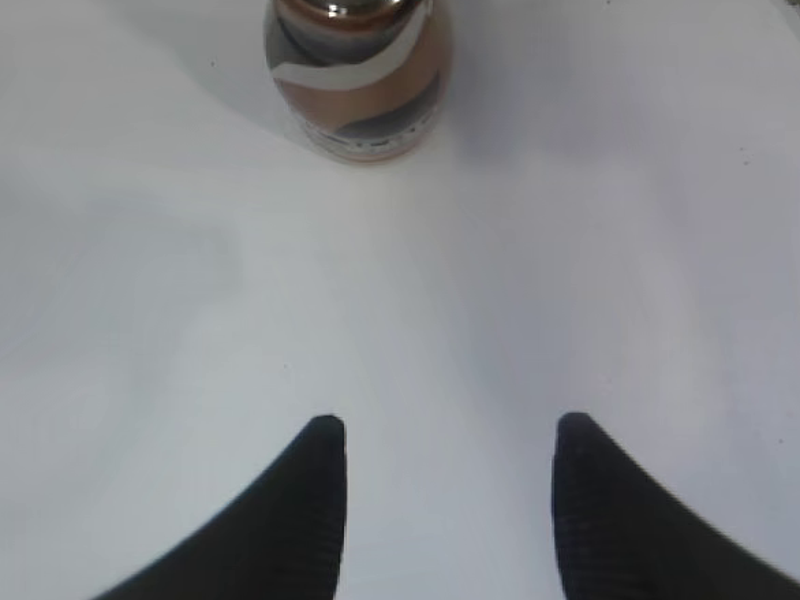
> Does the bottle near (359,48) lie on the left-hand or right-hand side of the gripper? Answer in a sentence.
That's left.
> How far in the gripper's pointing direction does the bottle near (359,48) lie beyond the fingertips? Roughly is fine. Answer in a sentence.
It's 75 mm.
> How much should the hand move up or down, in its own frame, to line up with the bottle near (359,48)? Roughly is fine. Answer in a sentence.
Nudge it 67 mm up.
